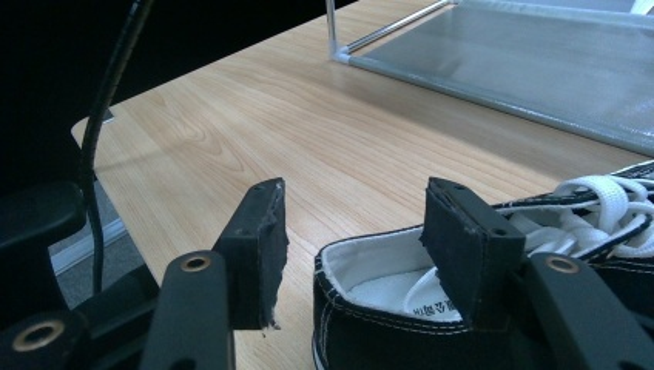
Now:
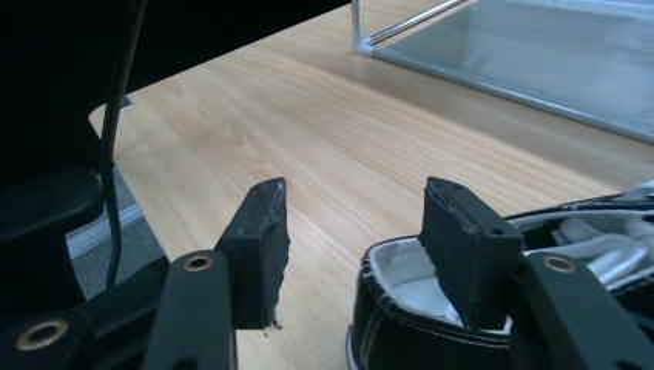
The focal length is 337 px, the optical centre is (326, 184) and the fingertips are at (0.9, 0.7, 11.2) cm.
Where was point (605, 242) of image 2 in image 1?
[542, 235]
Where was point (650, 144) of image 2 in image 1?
[607, 144]
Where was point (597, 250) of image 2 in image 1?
[536, 243]
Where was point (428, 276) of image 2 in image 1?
[392, 273]
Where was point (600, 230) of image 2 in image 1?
[540, 224]
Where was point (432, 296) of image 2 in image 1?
[395, 292]
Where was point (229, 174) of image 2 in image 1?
[208, 183]
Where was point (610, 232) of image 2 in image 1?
[547, 225]
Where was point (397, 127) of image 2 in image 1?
[370, 132]
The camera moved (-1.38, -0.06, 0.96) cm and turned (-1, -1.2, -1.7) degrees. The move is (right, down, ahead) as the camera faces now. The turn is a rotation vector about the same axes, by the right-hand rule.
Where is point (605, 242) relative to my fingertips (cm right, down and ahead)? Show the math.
In image 1: (542, 235)
Lens distortion: small
Corrected for the turn = (542, 235) rotated by (1, 1.2, 1.7) degrees = (550, 236)
Disparity in x = 550 - 605 = -55 px
Pixels from centre = 550 - 326 = 224 px
Depth = (focal length * move right - pixels from centre * move ahead) / disparity = (337 * (-1.38) - 224 * 0.96) / (-55) = (-465.06 - 215.04) / (-55) = -680.1 / (-55) = 12.4 cm
Right of the camera = (x - centre x) * depth / focal length = (605 - 326) * 12.4 / 337 = 10.3 cm
Down from the camera = (y - centre y) * depth / focal length = (242 - 184) * 12.4 / 337 = 2.1 cm
From the fingertips = (right, down, depth) - fingertips = (10.3, 2.1, 12.4) - (0.9, 0.7, 11.2) = (9.4, 1.4, 1.2) cm
Between the fingers? no
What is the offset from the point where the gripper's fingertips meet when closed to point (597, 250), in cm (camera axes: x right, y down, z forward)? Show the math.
In image 1: (536, 243)
Lens distortion: small
Corrected for the turn = (536, 243) rotated by (1, 1.2, 1.7) degrees = (543, 244)
Disparity in x = 543 - 597 = -54 px
Pixels from centre = 543 - 326 = 217 px
Depth = (focal length * move right - pixels from centre * move ahead) / disparity = (337 * (-1.38) - 217 * 0.96) / (-54) = (-465.06 - 208.32) / (-54) = -673.38 / (-54) = 12.5 cm
Right of the camera ~ 10.2 cm
Down from the camera ~ 2.5 cm
From the fingertips = (right, down, depth) - fingertips = (10.2, 2.5, 12.5) - (0.9, 0.7, 11.2) = (9.3, 1.8, 1.3) cm
Between the fingers? no
